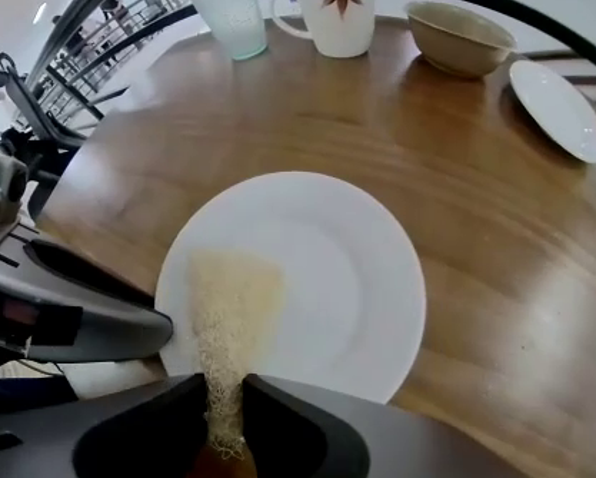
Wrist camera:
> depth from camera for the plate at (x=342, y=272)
About 0.118 meters from the camera.
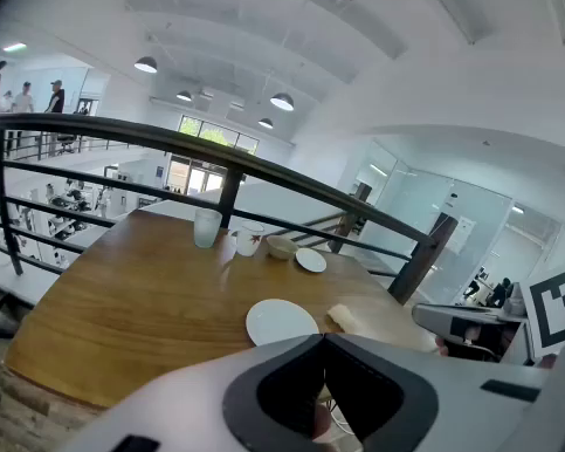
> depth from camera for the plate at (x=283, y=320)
About 0.350 meters from the camera.
